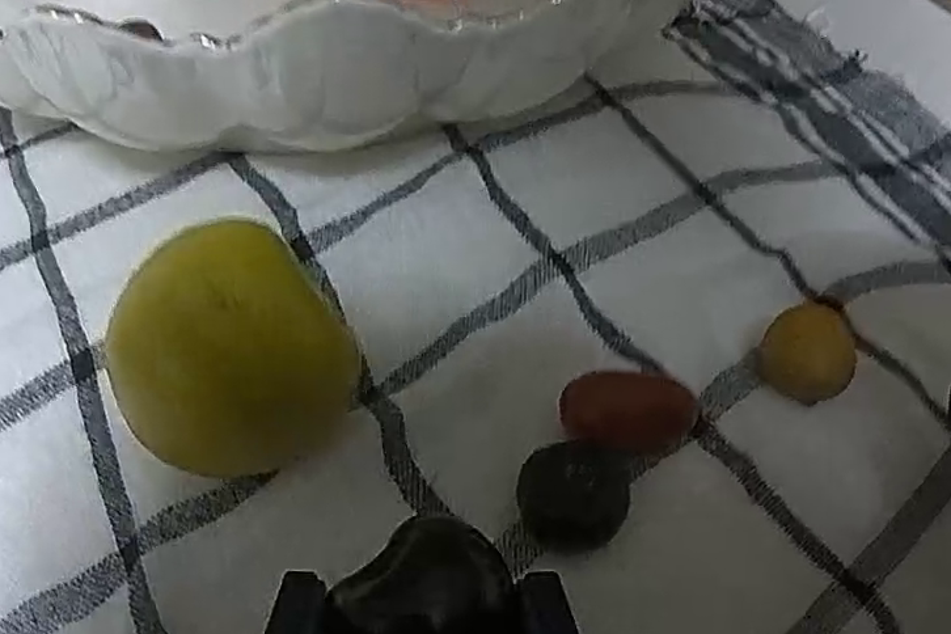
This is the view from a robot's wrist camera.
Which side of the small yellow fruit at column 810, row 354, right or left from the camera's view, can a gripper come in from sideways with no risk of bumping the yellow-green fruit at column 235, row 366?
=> right
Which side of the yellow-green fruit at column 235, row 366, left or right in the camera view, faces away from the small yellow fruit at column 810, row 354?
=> left
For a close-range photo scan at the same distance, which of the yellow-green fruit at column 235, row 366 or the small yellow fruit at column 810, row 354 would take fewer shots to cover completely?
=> the small yellow fruit
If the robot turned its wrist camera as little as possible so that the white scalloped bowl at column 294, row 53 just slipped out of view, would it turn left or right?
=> right
